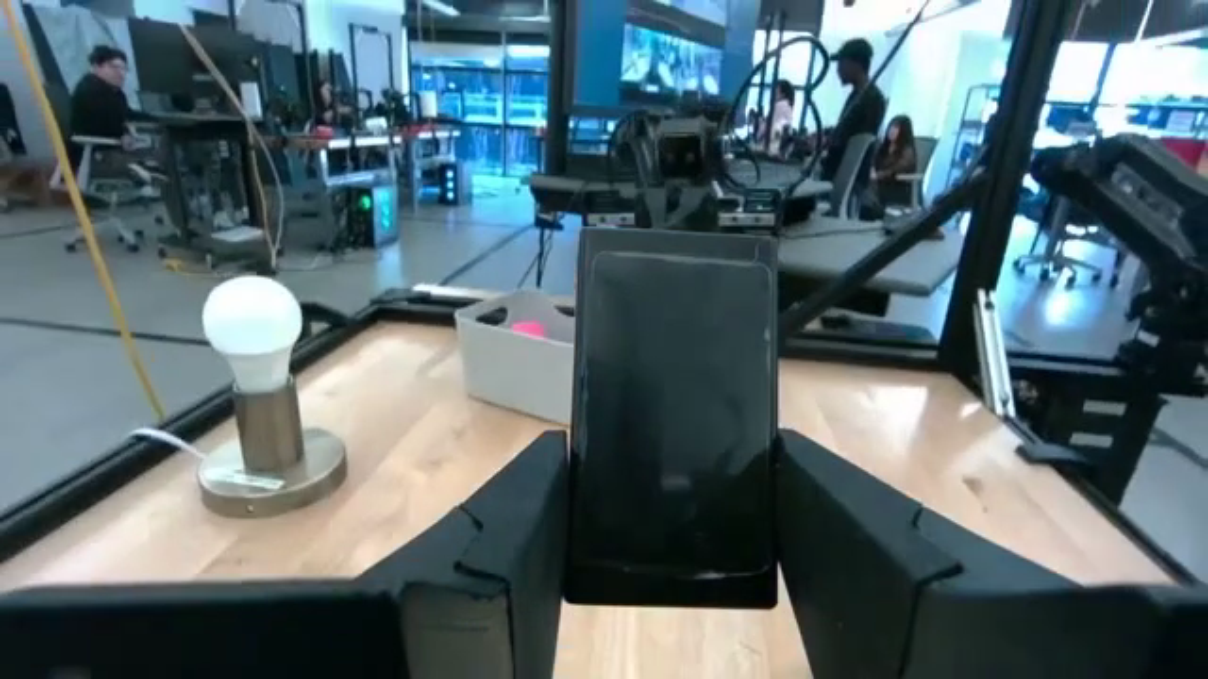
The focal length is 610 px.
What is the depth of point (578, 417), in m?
0.098
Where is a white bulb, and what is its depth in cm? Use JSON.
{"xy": [253, 312], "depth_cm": 39.3}
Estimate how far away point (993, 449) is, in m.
0.570
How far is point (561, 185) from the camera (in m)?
1.216
